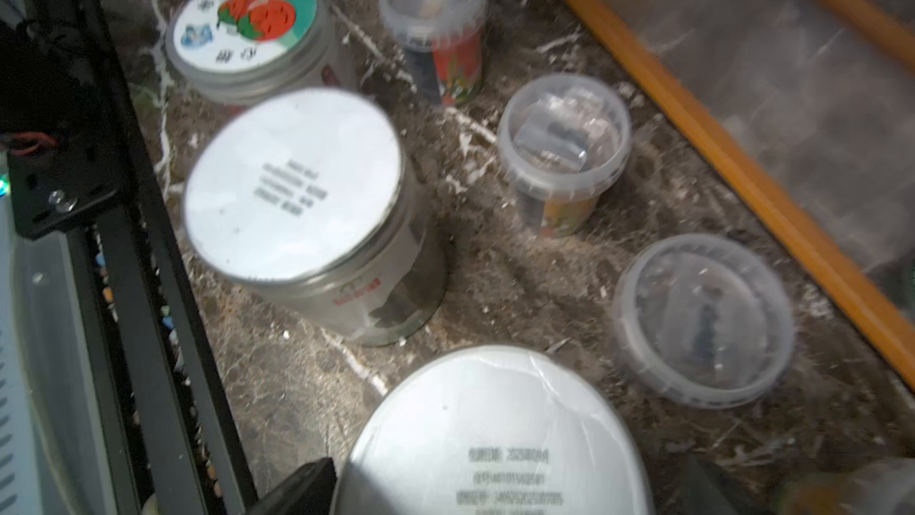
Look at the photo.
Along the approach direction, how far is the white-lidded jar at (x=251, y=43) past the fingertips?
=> 15.1 cm
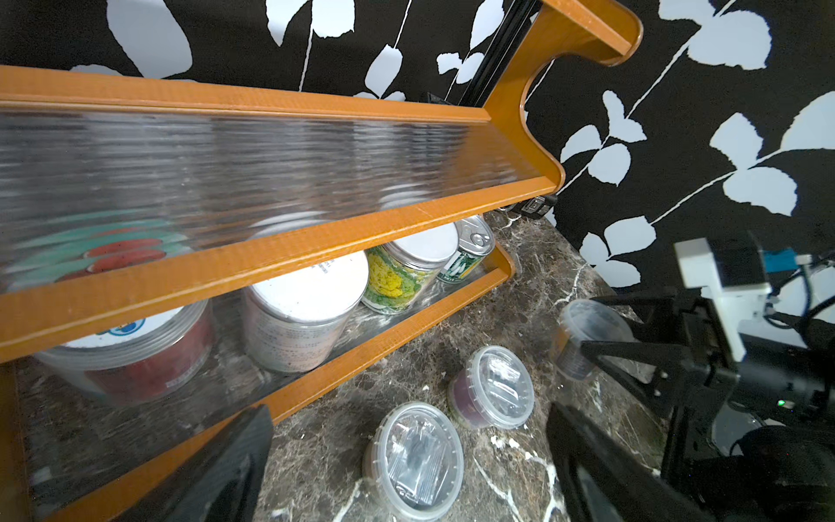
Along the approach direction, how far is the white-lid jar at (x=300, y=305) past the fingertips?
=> 8.6 cm
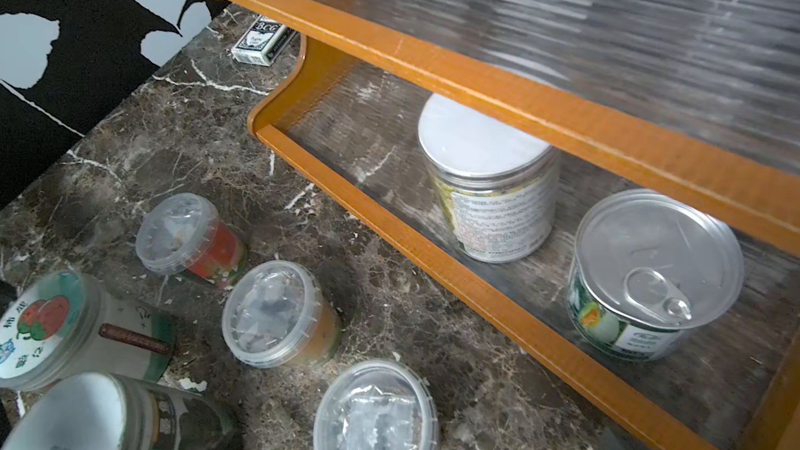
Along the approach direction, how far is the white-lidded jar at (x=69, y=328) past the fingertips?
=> 14.2 cm
